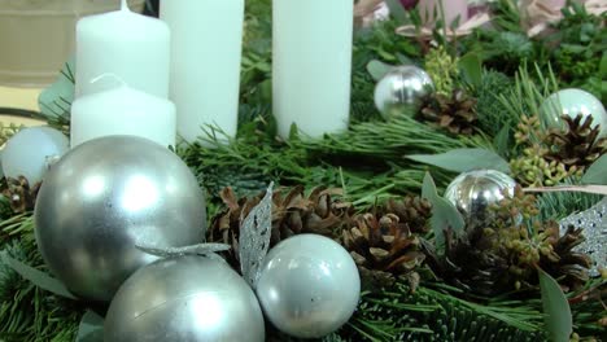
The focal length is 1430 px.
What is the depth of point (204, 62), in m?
1.010
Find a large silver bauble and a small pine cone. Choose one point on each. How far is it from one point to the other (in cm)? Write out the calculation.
Large silver bauble: pixel (114, 211), depth ~ 77.8 cm
Small pine cone: pixel (283, 215), depth ~ 82.3 cm
Difference in the image plane ~ 9.1 cm
Depth difference = 82.3 - 77.8 = 4.5 cm
Straight-line distance = sqrt(difference in the image plane**2 + depth difference**2) = sqrt(9.1**2 + 4.5**2) = 10.2 cm
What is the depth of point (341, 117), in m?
1.069
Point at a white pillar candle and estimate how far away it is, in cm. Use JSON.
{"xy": [123, 115], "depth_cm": 89.1}
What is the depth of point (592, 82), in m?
1.120
